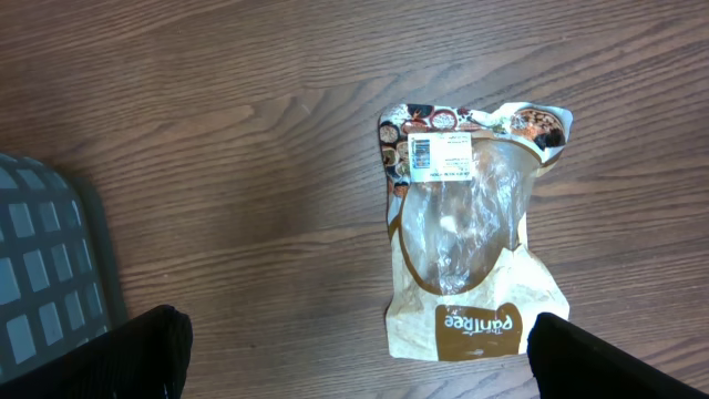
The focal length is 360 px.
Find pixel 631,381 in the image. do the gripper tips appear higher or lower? higher
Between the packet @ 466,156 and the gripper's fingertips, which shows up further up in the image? the packet @ 466,156
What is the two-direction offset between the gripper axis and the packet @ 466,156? right by 87 mm, then down by 20 mm
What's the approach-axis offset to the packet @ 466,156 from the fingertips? 195 mm
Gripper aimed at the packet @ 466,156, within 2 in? no
